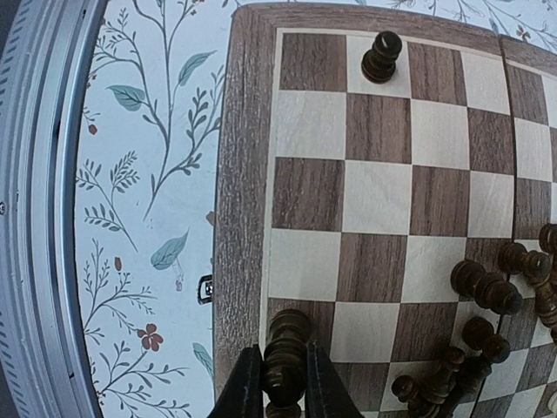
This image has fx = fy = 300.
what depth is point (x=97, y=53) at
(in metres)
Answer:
0.162 meters
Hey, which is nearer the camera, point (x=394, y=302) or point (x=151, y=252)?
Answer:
Point (x=394, y=302)
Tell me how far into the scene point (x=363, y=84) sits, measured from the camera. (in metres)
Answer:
0.121 meters
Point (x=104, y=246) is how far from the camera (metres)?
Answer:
0.160 meters
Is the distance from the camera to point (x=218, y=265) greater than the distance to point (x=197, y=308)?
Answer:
No
